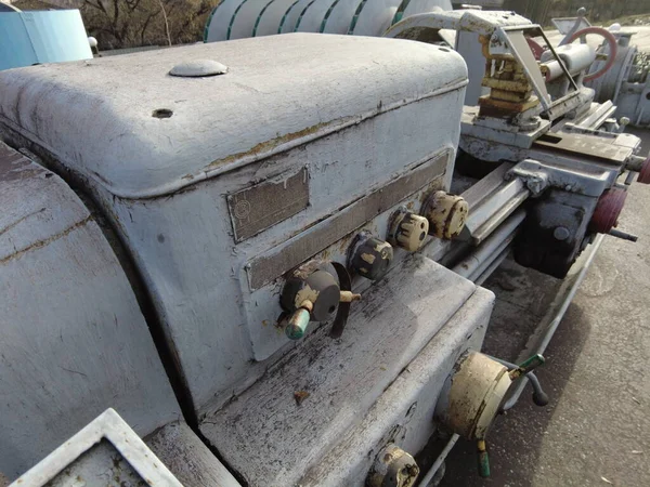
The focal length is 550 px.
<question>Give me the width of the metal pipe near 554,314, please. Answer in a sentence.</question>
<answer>For the metal pipe near 554,314, the width is 3.2 cm.</answer>
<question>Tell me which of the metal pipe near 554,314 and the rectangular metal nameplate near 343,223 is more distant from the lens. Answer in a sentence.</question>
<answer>Checking the metal pipe near 554,314 against the rectangular metal nameplate near 343,223, the farther from the camera turns out to be the metal pipe.</answer>
